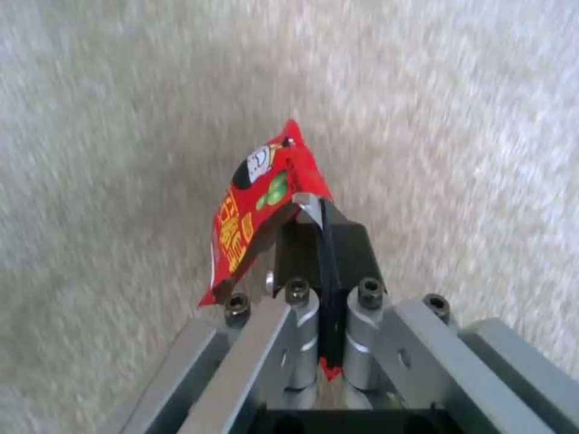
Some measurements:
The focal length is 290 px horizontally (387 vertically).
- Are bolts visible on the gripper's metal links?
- Yes, several are visible.
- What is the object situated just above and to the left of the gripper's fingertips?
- A red snack packet.
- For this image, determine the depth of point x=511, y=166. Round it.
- Close to 20 cm.
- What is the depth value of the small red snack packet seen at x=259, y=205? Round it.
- Close to 13 cm.
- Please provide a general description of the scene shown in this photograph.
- A mechanical gripper with grey metal links and black fingertips extends from the bottom of the picture. It is holding a red wrapper decorated with a cartoon face, green shapes and yellow lettering. The background is a plain, light-coloured surface that resembles carpet.
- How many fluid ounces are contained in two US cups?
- Two US cups contain 16 US fluid ounces.
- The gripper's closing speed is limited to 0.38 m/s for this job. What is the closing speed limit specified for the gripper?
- 0.38 m/s
